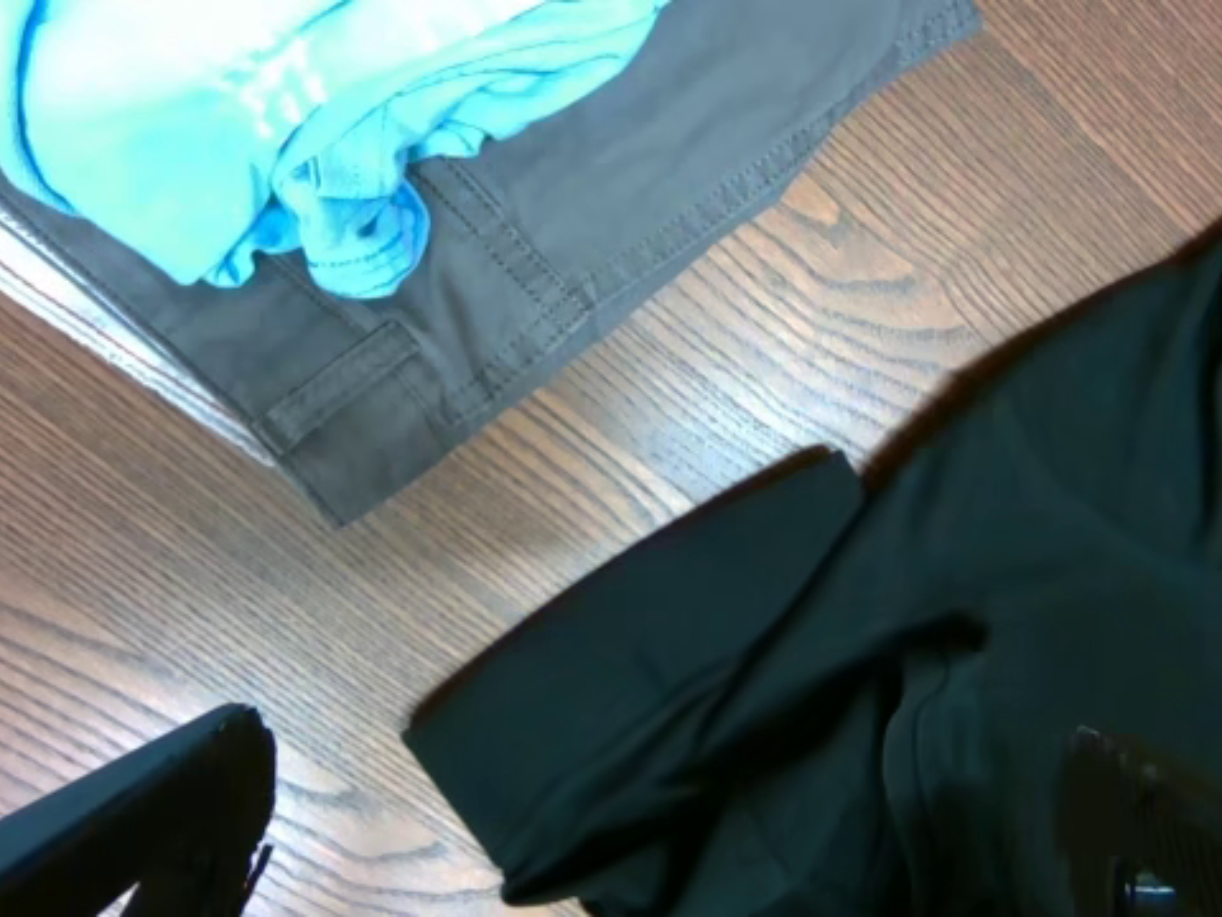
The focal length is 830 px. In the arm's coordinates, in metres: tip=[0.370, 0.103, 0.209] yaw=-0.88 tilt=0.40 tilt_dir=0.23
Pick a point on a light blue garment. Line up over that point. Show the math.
Light blue garment: at (217, 123)
Going straight down, the gripper lands at: (561, 494)
Gap right in the picture ≈ -0.087 m
Gap up in the picture ≈ 0.105 m
Picture right, in the arm's axes = (cos(yaw), sin(yaw)) = (cos(-0.88), sin(-0.88)) = (0.637, -0.771)
Picture up, in the arm's axes = (-sin(yaw), cos(yaw)) = (0.771, 0.637)
Move = gap right × picture right + gap up × picture up = -0.087 × (0.637, -0.771) + 0.105 × (0.771, 0.637) = (0.026, 0.134) m
Target = tip + move = (0.370, 0.103) + (0.026, 0.134) = (0.396, 0.237) m
Length of the move = √(0.026² + 0.134²) = 0.136 m
Lined up before the move (within 0.02 m)? 0.136 ≥ 0.02, so no
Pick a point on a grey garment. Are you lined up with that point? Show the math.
Grey garment: at (584, 207)
Going straight down, the gripper lands at: (561, 494)
Gap right in the picture ≈ 0.004 m
Gap up in the picture ≈ 0.091 m
Picture right, in the arm's axes = (cos(yaw), sin(yaw)) = (cos(-0.88), sin(-0.88)) = (0.637, -0.771)
Picture up, in the arm's axes = (-sin(yaw), cos(yaw)) = (0.771, 0.637)
Move = gap right × picture right + gap up × picture up = 0.004 × (0.637, -0.771) + 0.091 × (0.771, 0.637) = (0.073, 0.055) m
Target = tip + move = (0.370, 0.103) + (0.073, 0.055) = (0.443, 0.158) m
Length of the move = √(0.073² + 0.055²) = 0.091 m
Lined up (within 0.02 m)? 0.091 ≥ 0.02, so no
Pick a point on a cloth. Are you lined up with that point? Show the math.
Cloth: at (759, 729)
Going straight down, the gripper lands at: (561, 494)
Gap right in the picture ≈ 0.074 m
Gap up in the picture ≈ -0.090 m
Picture right, in the arm's axes = (cos(yaw), sin(yaw)) = (cos(-0.88), sin(-0.88)) = (0.637, -0.771)
Picture up, in the arm's axes = (-sin(yaw), cos(yaw)) = (0.771, 0.637)
Move = gap right × picture right + gap up × picture up = 0.074 × (0.637, -0.771) + (-0.090) × (0.771, 0.637) = (-0.022, -0.114) m
Target = tip + move = (0.370, 0.103) + (-0.022, -0.114) = (0.348, -0.011) m
Length of the move = √((-0.022)² + (-0.114)²) = 0.116 m
Lined up (within 0.02 m)? 0.116 ≥ 0.02, so no
